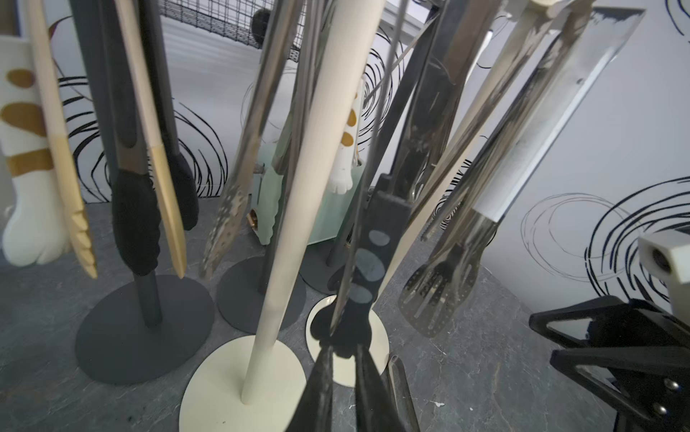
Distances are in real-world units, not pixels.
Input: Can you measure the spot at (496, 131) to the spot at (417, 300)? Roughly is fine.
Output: 6 in
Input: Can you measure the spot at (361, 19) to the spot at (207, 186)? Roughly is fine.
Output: 22 in
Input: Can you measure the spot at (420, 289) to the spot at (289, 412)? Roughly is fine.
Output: 9 in
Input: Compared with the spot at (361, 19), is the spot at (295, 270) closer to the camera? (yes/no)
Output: No
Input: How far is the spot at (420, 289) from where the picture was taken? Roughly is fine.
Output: 8 in
